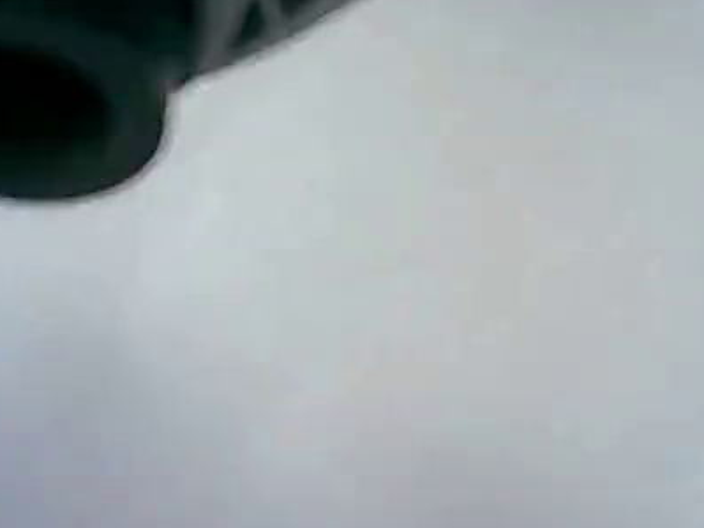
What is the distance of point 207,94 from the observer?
0.168 metres

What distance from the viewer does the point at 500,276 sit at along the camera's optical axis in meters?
0.179

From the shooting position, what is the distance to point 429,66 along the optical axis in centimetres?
16.3

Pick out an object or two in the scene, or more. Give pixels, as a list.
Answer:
- black sleeve (4, 105)

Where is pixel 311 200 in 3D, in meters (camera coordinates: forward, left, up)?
(0.175, 0.009, 0.014)

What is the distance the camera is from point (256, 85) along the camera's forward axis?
16.7 cm

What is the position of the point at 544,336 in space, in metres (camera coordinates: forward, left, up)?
(0.184, -0.044, -0.017)

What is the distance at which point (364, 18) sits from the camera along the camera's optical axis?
6.33 inches

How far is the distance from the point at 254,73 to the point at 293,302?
0.051m

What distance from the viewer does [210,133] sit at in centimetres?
17.1

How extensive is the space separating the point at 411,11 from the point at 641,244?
0.070 meters

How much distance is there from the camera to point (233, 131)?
0.171 metres

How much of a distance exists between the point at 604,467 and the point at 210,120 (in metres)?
0.125

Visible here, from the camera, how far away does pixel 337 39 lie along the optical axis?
0.162 metres
